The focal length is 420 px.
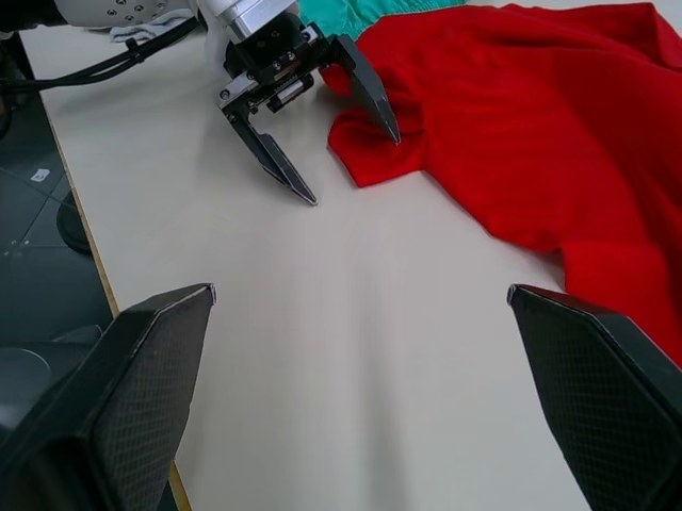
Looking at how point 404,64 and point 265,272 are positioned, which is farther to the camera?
point 404,64

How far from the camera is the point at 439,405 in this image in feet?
0.584

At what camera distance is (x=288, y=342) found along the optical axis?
0.204 m

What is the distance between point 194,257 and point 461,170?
0.170m

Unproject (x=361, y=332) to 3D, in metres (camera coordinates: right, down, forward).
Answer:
(0.010, 0.038, 0.203)

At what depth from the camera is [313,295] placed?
0.218 meters

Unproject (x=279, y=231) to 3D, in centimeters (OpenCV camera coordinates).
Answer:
(-3.6, -1.3, 24.7)

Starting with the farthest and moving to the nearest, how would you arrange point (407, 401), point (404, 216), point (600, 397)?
1. point (404, 216)
2. point (407, 401)
3. point (600, 397)

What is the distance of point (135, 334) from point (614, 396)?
7.6 cm

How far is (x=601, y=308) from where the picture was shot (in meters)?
0.076

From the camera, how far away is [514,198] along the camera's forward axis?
0.243 m

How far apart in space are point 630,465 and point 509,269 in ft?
0.530

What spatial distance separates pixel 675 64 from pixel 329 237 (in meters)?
0.276

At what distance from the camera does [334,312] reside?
0.211m

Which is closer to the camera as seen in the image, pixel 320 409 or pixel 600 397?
pixel 600 397

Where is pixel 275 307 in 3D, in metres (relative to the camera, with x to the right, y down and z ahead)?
(-0.034, 0.028, 0.216)

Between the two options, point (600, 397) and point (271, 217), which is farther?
point (271, 217)

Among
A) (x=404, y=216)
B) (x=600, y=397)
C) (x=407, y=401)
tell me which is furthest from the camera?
(x=404, y=216)

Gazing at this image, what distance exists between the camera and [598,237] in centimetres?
22.3

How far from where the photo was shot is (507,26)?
0.346 meters

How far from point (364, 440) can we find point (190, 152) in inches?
9.10

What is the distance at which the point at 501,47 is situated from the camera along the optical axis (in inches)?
13.49

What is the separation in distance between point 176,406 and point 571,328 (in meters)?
0.075
